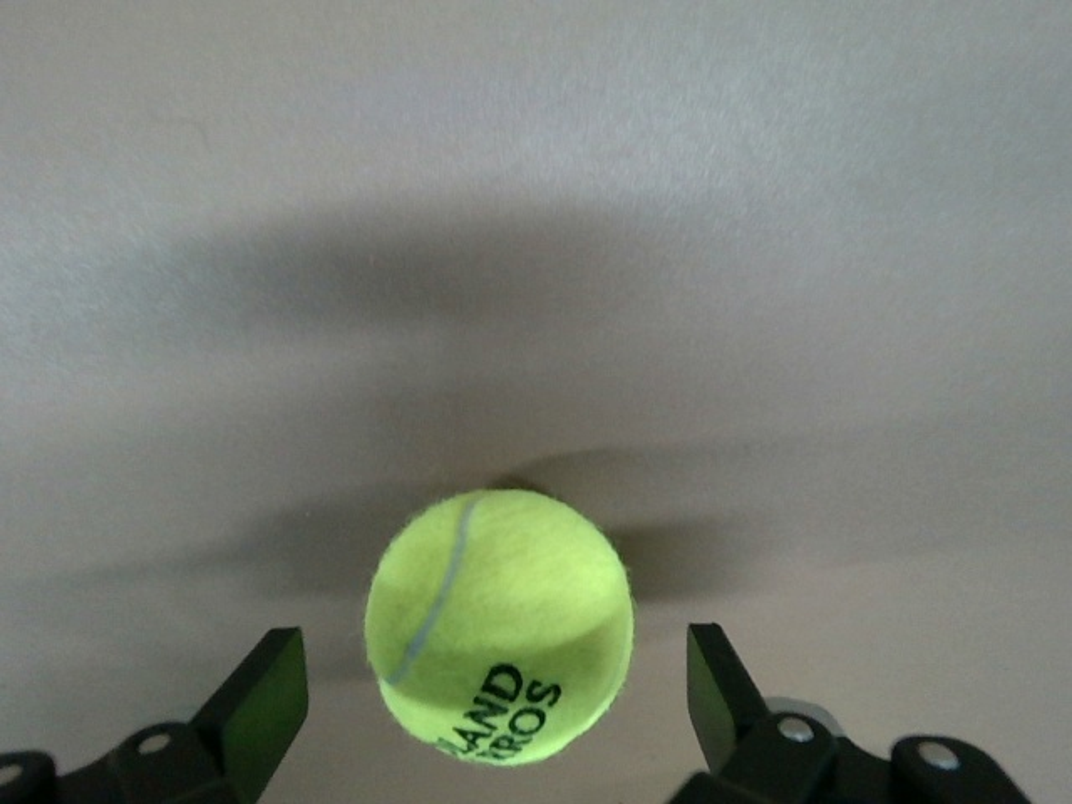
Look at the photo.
<question>For this image, determine the depth of the fuzzy yellow-green tennis ball.</question>
<answer>14.6cm</answer>
<question>The fuzzy yellow-green tennis ball less wide than 3.1cm? (yes/no)</question>
<answer>no</answer>
